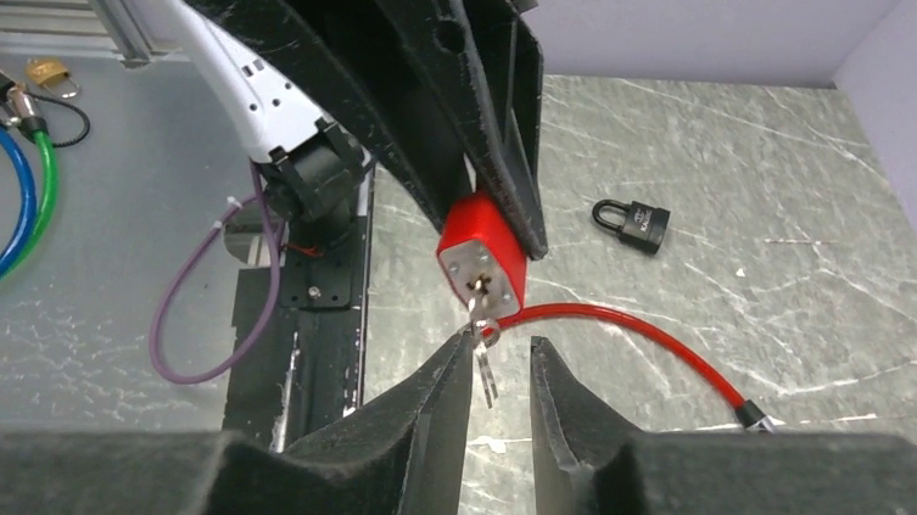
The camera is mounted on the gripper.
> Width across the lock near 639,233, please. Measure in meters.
About 0.053 meters
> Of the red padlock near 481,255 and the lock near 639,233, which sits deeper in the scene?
The lock
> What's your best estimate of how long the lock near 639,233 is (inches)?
About 3.5 inches
